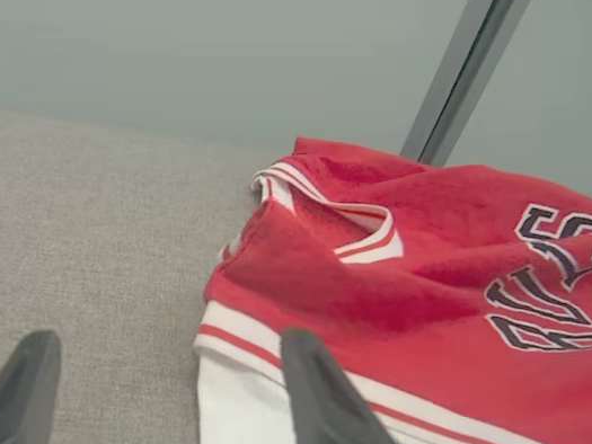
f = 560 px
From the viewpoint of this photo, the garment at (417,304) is 23.4 centimetres away.
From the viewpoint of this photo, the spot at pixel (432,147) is 77.6 centimetres away.
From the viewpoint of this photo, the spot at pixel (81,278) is 21.9 centimetres away.
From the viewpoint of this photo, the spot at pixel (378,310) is 22.3 centimetres away.
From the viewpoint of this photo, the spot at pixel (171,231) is 26.8 centimetres away.
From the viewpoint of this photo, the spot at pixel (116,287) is 22.0 centimetres away.
